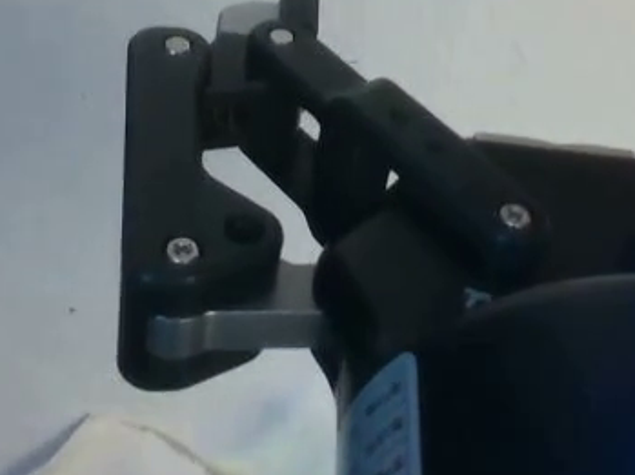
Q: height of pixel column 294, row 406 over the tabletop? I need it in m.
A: 0.000
